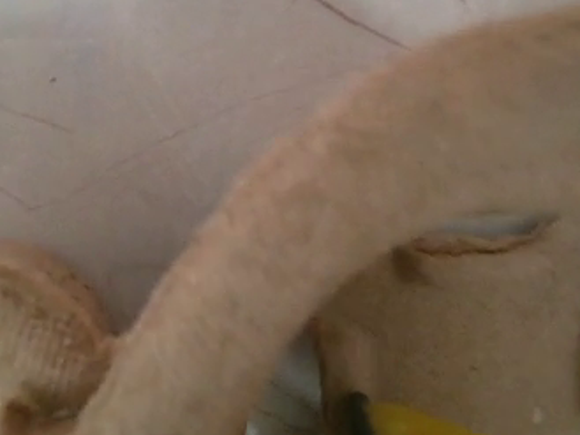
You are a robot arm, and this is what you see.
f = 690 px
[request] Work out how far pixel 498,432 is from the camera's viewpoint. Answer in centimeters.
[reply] about 10.2 cm
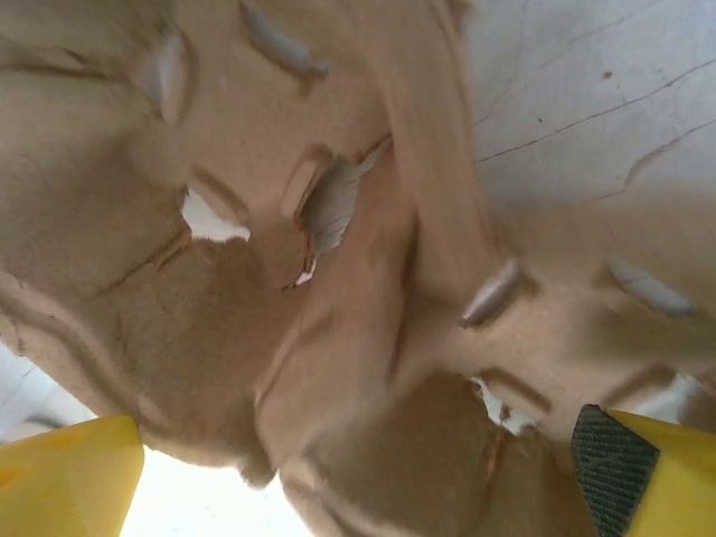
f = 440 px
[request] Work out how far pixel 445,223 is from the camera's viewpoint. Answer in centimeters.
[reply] about 9.3 cm
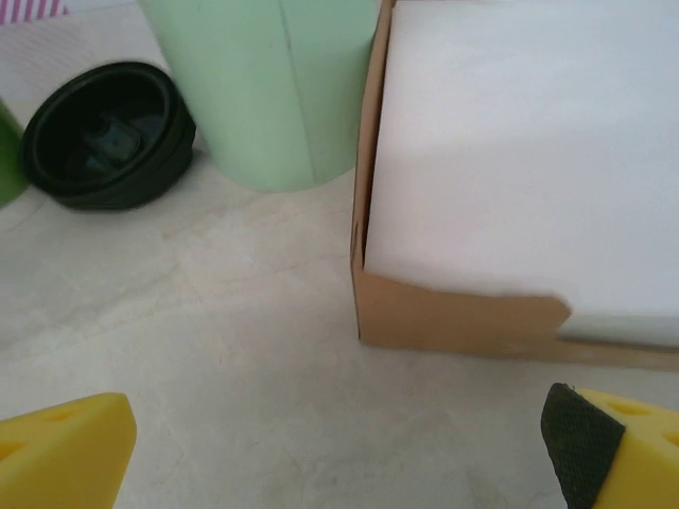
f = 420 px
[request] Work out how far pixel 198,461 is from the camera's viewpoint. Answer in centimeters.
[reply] about 15.0 cm
